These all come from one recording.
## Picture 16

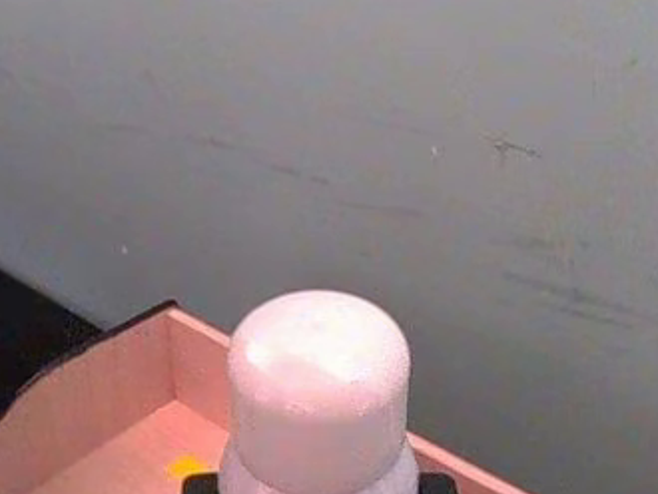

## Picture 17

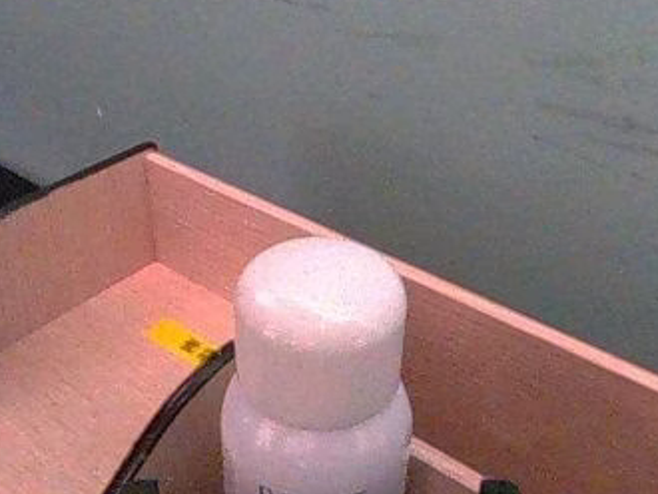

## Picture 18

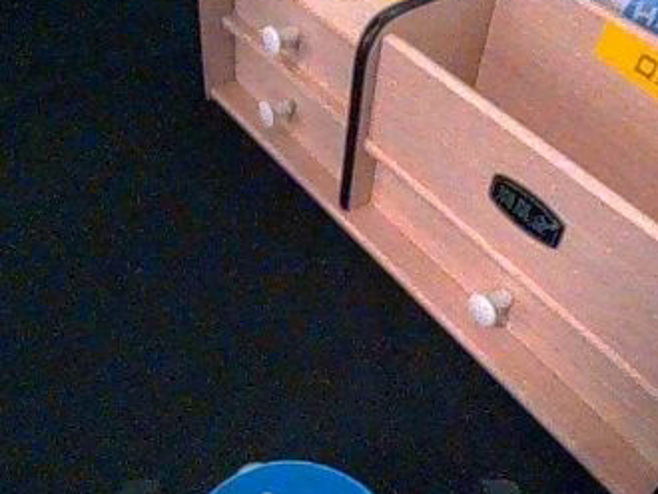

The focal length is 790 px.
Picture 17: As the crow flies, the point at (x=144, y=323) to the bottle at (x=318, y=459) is 6.6 inches.
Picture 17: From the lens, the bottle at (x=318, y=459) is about 6.3 inches away.
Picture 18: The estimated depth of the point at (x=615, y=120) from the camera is 11.1 inches.
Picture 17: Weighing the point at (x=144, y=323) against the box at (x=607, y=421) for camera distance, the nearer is the box at (x=607, y=421).
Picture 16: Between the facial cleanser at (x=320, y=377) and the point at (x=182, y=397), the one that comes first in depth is the facial cleanser at (x=320, y=377).
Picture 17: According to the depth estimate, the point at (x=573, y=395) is 9.2 inches from the camera.
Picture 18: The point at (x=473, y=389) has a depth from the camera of 11.2 inches.
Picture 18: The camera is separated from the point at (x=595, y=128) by 11.4 inches.
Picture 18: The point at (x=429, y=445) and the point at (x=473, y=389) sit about 1.2 inches from each other.
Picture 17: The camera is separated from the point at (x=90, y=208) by 12.0 inches.
